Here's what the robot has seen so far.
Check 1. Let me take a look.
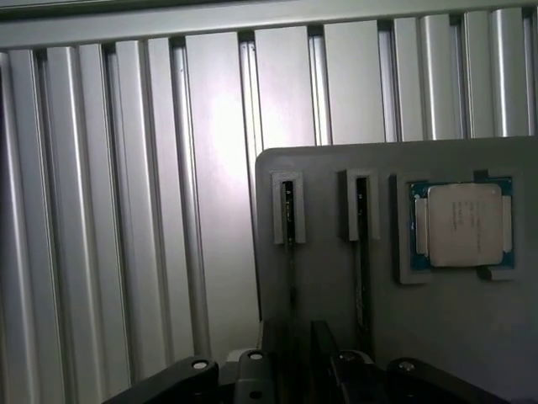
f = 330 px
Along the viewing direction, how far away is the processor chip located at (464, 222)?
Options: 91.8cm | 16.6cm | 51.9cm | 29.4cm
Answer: 16.6cm
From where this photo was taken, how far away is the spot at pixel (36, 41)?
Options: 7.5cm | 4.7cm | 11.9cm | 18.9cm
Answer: 18.9cm
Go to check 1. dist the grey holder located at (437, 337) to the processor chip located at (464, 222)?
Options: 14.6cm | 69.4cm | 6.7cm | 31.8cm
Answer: 6.7cm
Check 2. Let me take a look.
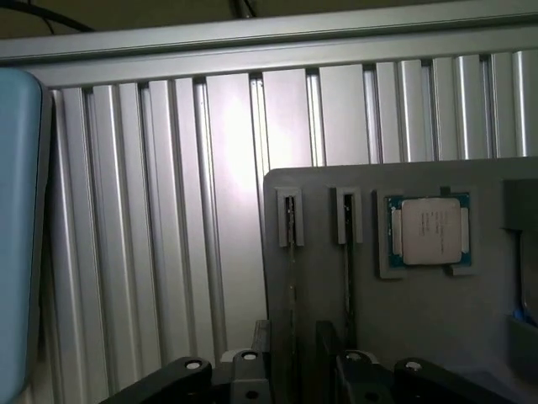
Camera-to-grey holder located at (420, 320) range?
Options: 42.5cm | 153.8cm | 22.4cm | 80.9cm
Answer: 22.4cm
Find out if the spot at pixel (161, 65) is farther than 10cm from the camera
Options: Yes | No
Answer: Yes
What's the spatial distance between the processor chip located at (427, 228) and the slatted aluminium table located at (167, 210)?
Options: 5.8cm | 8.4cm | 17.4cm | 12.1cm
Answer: 17.4cm
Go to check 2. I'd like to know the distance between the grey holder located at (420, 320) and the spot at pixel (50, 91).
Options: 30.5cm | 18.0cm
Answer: 30.5cm
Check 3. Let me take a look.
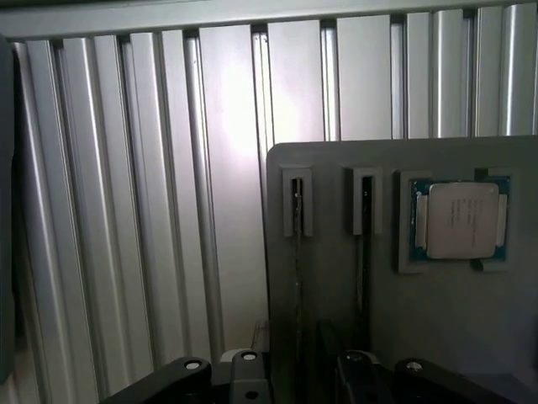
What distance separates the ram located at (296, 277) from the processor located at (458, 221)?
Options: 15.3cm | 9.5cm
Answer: 9.5cm
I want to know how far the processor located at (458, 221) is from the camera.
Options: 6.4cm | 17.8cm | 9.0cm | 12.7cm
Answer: 17.8cm
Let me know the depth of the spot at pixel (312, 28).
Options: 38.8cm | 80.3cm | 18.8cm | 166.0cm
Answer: 18.8cm
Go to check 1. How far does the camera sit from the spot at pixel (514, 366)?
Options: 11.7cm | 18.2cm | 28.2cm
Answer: 18.2cm
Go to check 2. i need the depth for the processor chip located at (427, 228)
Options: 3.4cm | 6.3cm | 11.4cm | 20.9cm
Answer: 20.9cm
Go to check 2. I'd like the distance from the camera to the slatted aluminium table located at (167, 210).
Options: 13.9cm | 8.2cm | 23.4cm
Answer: 23.4cm
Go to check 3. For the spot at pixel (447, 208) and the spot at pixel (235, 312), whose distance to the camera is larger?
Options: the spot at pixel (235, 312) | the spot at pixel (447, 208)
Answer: the spot at pixel (235, 312)
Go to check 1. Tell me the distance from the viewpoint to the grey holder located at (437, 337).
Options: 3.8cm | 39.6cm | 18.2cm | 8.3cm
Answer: 18.2cm
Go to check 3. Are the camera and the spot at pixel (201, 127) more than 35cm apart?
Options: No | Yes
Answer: No
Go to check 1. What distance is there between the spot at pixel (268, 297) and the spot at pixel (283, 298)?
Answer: 0.9cm
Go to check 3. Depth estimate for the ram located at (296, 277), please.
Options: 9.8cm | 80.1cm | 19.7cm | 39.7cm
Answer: 19.7cm
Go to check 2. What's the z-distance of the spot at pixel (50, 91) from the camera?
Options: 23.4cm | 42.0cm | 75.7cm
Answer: 23.4cm
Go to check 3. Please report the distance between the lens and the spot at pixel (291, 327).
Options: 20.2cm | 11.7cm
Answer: 20.2cm
